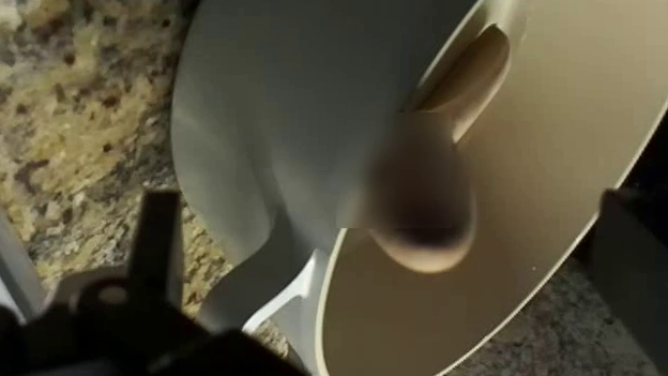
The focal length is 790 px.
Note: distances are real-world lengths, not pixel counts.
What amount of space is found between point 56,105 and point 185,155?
0.056 meters

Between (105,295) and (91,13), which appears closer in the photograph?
(105,295)

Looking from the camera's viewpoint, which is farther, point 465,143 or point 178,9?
point 465,143

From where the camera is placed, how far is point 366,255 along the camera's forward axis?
0.431m

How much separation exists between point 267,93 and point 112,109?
0.071 metres

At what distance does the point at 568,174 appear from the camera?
1.432 ft

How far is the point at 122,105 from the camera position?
295 millimetres

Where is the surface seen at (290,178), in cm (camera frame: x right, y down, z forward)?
(-1.4, -0.3, 25.0)

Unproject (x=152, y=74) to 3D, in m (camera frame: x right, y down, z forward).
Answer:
(-0.070, -0.044, 0.297)

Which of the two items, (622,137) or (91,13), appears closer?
(91,13)

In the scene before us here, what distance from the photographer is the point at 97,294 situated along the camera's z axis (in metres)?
0.113

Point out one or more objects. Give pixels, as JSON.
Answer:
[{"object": "round-ended brown wooden stick", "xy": [426, 177]}]

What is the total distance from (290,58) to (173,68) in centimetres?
7.1

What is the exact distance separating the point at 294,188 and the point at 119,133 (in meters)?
0.092

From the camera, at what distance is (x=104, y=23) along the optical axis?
0.267 metres

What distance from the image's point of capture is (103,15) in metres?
0.264

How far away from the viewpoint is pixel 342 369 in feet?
1.122

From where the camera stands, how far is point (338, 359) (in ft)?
1.149
